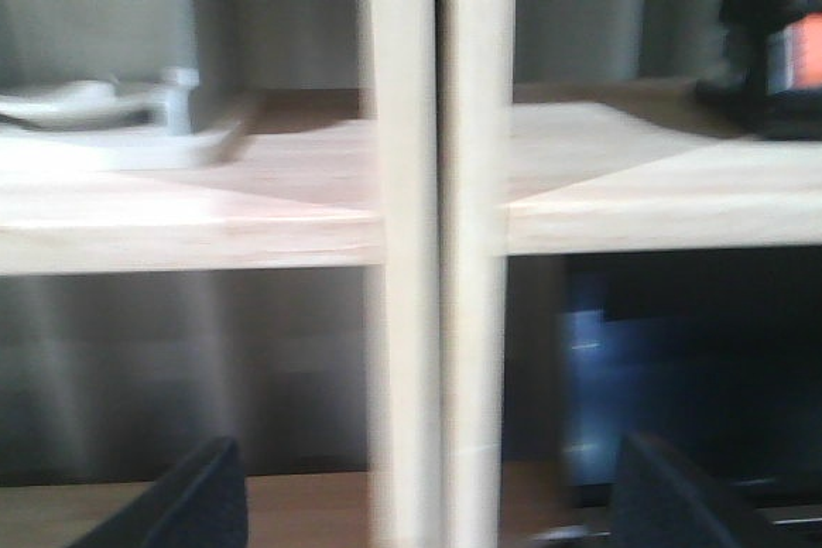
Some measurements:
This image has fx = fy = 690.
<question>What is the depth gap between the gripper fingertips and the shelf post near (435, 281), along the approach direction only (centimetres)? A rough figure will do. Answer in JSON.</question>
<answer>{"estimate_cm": 15}</answer>
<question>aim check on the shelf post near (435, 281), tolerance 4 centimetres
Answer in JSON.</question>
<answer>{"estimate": true}</answer>
